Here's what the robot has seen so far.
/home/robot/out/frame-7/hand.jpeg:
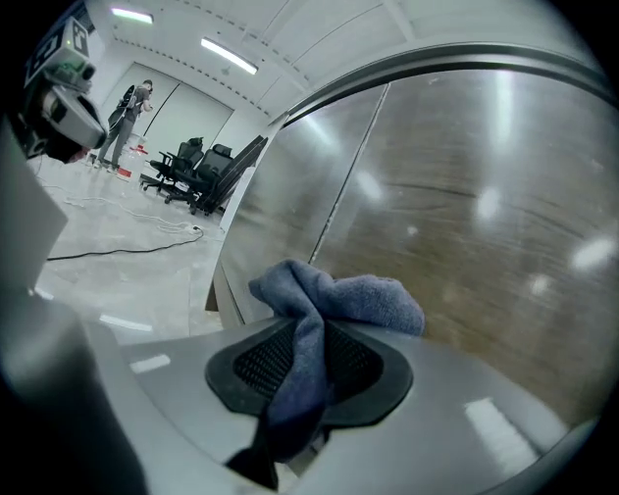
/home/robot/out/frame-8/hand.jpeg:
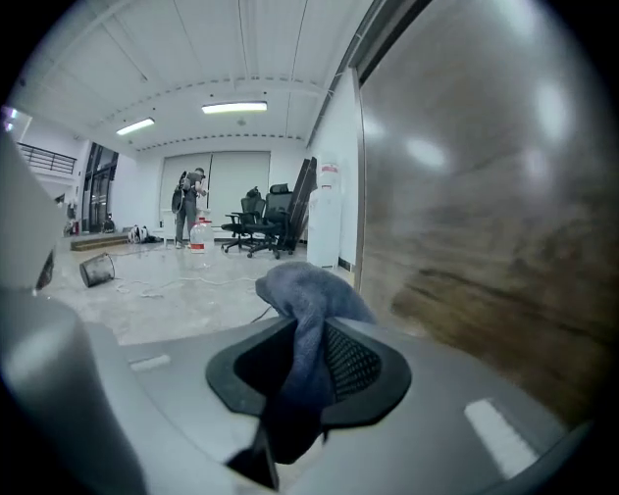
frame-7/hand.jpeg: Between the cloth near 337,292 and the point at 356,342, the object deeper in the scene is the cloth near 337,292.
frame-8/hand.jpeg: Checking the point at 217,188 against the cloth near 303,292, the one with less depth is the cloth near 303,292.
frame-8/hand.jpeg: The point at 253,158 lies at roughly 328.0 centimetres from the camera.
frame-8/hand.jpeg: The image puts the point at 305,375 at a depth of 8.4 centimetres.
